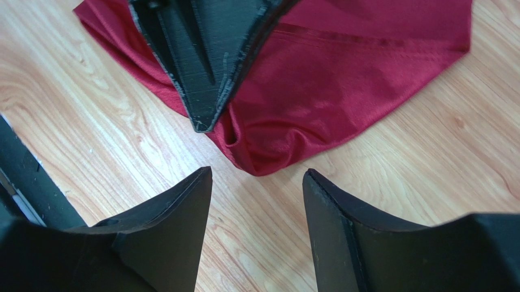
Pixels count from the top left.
Should the jaws be shifted right to match up with the red fabric located at (354,52)? Return a boolean.
Answer:
True
how much further does the gripper need to advance to be level with the red fabric located at (354,52)
[millimetres] Just the number.
Answer:
107
